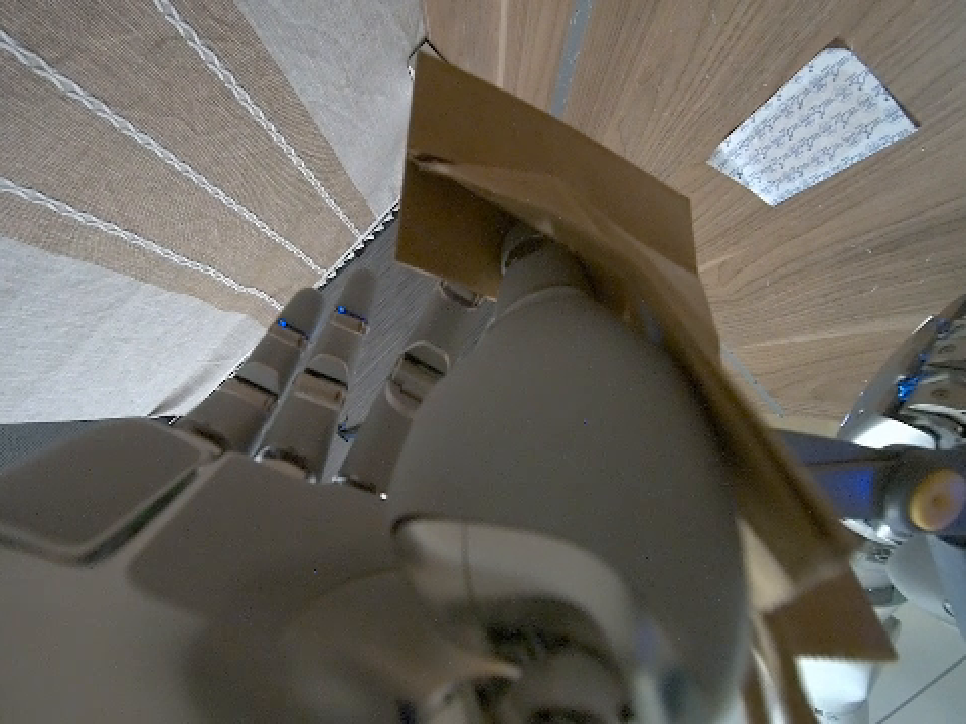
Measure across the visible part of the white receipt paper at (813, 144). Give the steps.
Actual size ≈ 6.3 cm
Edges: (773, 97), (837, 172)
Apparent size = √((837 - 773)² + (172 - 97)²) = 99 px
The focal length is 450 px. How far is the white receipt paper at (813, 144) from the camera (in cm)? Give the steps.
Depth = focal length · actual size / apparent size = 450 · 6.3 / 99 = 28.6 cm
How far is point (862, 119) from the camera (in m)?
0.265
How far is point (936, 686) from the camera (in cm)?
87.4
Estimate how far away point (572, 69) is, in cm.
45.8
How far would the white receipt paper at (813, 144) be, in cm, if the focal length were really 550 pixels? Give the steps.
Depth = focal length · actual size / apparent size = 550 · 6.3 / 99 = 35.0 cm
